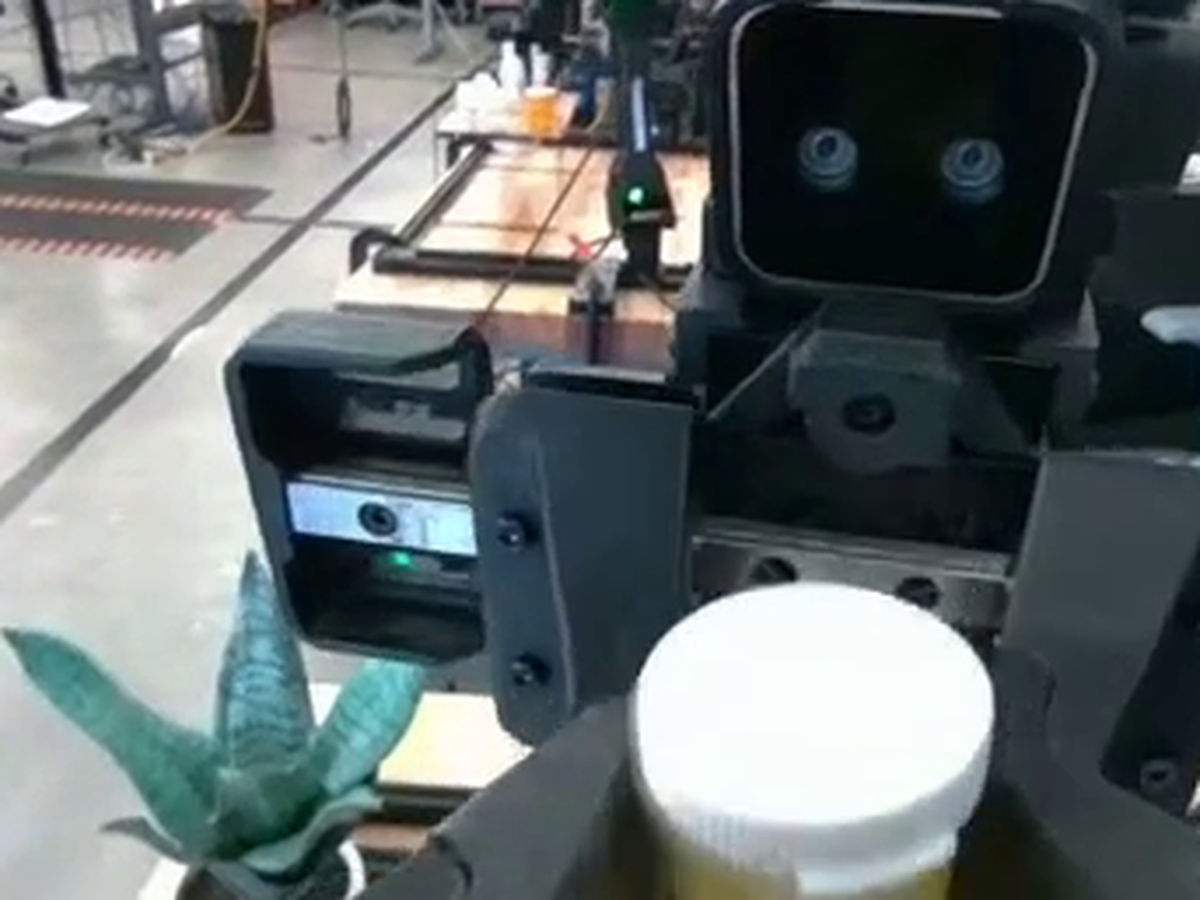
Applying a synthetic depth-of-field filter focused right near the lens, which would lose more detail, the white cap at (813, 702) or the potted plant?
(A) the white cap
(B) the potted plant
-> B
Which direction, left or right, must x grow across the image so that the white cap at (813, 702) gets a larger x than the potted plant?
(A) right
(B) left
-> A
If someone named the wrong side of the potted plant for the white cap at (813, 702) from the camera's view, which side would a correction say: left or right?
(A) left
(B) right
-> B
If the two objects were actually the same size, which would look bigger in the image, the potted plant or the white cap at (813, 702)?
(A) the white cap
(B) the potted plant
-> A
